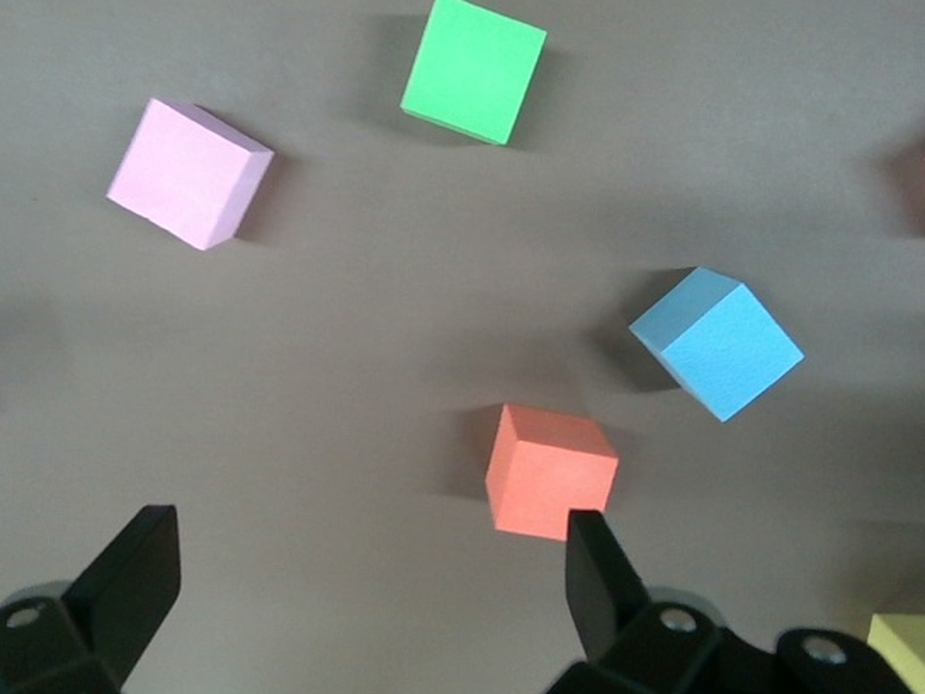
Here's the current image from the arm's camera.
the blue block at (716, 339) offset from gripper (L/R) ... Right 183mm.
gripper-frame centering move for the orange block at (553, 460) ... Right 93mm; down 55mm.
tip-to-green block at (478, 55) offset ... Right 44mm; up 172mm; forward 197mm.
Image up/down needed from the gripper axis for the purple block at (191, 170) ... Up.
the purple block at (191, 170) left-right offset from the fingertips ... Left 112mm.
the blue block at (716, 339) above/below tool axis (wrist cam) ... Up 19mm.
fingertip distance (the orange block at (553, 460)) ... 250mm.
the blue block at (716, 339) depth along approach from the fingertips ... 213mm.
